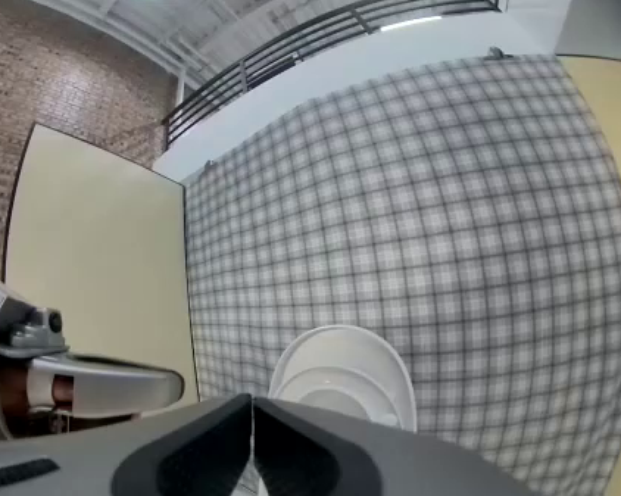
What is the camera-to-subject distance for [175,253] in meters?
1.073

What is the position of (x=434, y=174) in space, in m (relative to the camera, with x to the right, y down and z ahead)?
(0.387, -0.231, 0.683)

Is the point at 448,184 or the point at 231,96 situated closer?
the point at 448,184

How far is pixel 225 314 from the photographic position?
37.56 inches

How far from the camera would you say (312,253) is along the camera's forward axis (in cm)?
78.8

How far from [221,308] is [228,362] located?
0.271m

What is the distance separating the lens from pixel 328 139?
81.7 cm

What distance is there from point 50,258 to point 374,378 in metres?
1.094

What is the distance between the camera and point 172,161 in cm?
218.4

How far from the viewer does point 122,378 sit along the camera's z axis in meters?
0.087

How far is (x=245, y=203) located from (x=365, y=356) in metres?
0.784

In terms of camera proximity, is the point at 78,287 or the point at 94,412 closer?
the point at 94,412

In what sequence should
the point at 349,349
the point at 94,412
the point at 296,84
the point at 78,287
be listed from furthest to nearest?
1. the point at 296,84
2. the point at 78,287
3. the point at 349,349
4. the point at 94,412

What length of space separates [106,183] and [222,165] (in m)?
0.577

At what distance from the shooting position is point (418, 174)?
2.291 ft

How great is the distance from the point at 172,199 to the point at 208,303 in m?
0.652

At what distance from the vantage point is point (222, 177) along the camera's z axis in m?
1.065

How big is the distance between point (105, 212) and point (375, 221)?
1.078 metres

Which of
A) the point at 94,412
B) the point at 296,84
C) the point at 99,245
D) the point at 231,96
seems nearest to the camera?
the point at 94,412

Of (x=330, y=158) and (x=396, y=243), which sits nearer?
(x=396, y=243)

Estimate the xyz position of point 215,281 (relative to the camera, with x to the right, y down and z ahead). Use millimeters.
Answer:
(-461, 159, 1013)

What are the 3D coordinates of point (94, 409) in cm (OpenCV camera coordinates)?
(-12.6, 9.6, 7.0)

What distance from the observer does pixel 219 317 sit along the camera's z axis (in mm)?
970
